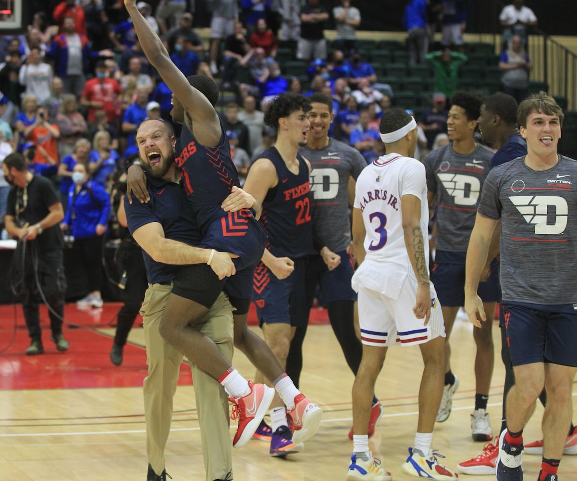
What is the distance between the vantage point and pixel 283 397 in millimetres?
4695

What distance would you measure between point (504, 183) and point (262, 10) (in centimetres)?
1398

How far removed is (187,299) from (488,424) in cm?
269

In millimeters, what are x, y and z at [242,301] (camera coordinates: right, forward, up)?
(-260, 4766, -349)

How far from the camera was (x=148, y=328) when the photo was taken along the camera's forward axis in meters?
4.49

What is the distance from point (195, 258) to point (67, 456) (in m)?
1.97

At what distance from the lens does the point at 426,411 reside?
5.02m

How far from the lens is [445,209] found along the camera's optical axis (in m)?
6.09

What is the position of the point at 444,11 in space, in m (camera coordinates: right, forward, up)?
(3.55, 19.00, 5.19)

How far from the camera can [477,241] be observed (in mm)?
4609

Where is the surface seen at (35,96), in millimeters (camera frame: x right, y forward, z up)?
(-4203, 13883, 2381)

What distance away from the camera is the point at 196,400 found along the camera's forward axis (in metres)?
4.32

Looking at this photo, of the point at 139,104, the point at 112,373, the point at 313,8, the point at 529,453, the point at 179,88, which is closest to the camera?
the point at 179,88

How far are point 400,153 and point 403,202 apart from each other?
387mm

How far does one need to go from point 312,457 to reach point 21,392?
295 centimetres

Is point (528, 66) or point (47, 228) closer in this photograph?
point (47, 228)

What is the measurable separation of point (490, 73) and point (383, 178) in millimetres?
14880

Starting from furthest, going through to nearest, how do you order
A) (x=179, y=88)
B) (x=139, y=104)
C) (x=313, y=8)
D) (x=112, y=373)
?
(x=313, y=8), (x=139, y=104), (x=112, y=373), (x=179, y=88)

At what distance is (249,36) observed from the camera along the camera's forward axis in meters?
17.3

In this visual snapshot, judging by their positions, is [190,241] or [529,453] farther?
[529,453]

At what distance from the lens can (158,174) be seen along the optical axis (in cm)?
445

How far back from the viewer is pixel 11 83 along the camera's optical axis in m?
14.6

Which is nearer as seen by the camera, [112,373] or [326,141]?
[326,141]
